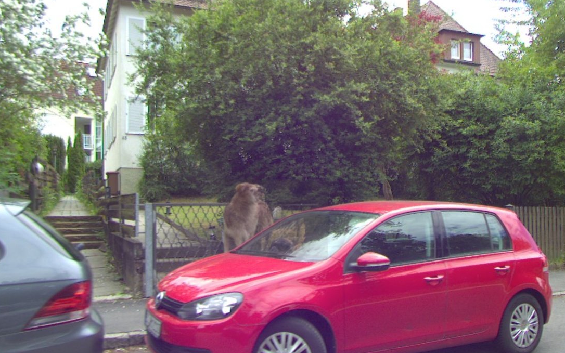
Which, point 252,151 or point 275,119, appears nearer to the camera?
point 275,119

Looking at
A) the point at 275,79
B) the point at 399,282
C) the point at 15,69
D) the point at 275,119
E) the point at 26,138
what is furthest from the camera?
the point at 26,138

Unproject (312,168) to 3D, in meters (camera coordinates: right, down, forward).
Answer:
(0.50, -0.13, 8.45)

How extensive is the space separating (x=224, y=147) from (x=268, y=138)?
1403mm

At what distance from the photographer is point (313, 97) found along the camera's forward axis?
26.3 feet

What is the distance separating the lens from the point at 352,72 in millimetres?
8531

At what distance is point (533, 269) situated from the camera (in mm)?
5052

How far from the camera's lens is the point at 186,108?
29.7 feet

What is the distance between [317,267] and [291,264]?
22cm

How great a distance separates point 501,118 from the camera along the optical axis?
11.4m

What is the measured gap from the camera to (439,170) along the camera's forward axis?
15234mm

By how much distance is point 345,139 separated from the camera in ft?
29.0

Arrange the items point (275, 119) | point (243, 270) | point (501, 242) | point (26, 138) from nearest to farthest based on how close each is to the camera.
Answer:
point (243, 270)
point (501, 242)
point (275, 119)
point (26, 138)

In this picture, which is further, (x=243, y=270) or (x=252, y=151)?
(x=252, y=151)

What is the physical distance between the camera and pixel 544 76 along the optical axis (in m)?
12.3

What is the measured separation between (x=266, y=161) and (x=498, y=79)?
688 centimetres

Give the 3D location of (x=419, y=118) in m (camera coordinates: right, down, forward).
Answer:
(2.64, -1.07, 9.85)

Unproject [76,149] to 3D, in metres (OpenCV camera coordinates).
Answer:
(-15.97, -1.95, 40.49)

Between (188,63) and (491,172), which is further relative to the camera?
(491,172)

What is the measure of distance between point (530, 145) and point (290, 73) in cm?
586

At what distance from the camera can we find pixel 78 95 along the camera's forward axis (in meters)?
7.63

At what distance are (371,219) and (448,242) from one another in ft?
2.81

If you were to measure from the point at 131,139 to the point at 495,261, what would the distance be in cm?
1725
